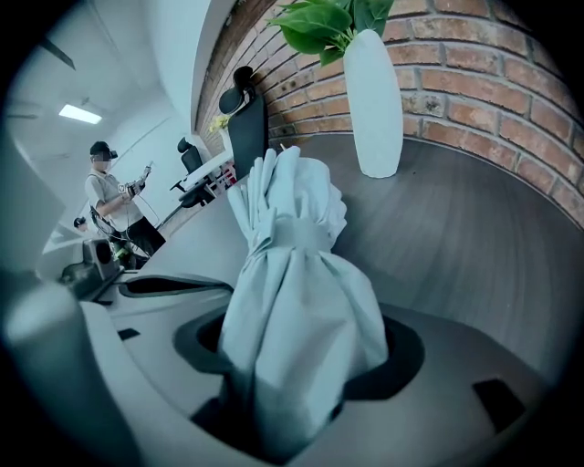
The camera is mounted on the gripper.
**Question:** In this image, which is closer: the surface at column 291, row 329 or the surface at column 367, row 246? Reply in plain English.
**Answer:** Depth-wise, of the surface at column 291, row 329 and the surface at column 367, row 246, the nearer is the surface at column 291, row 329.

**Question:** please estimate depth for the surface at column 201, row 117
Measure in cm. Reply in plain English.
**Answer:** In camera coordinates, the surface at column 201, row 117 has a depth of 150.2 centimetres.

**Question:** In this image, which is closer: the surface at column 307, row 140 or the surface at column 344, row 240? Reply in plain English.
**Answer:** Looking at the surface at column 307, row 140 and the surface at column 344, row 240, the camera sits closer to the surface at column 344, row 240.

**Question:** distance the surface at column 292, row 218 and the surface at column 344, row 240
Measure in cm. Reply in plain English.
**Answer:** Taking depth into account, the surface at column 292, row 218 and the surface at column 344, row 240 are 8.5 centimetres apart.

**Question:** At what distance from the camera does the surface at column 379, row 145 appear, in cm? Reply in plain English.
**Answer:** From the viewpoint of this photo, the surface at column 379, row 145 is 15.8 centimetres away.

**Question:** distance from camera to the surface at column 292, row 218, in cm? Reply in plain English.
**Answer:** The surface at column 292, row 218 appears at a camera distance of 9.7 centimetres.

